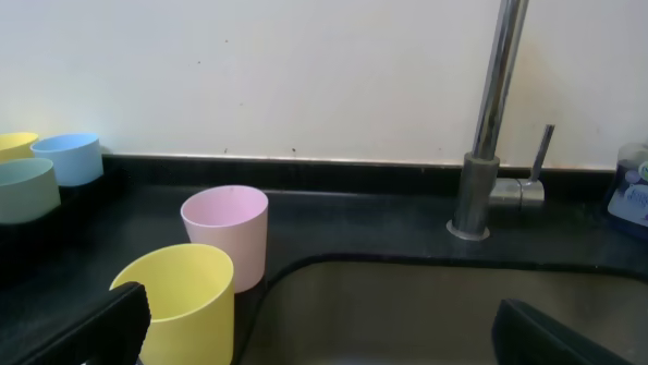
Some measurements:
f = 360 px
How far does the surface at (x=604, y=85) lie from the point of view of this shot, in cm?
~44.7 centimeters
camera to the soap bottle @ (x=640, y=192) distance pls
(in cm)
~41.0 centimeters
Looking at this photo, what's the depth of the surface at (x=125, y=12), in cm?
~44.4 centimeters
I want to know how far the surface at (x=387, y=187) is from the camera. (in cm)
~50.0 centimeters
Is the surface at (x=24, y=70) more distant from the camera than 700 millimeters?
no
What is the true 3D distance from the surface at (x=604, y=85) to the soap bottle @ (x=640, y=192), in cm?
~13.8 centimeters
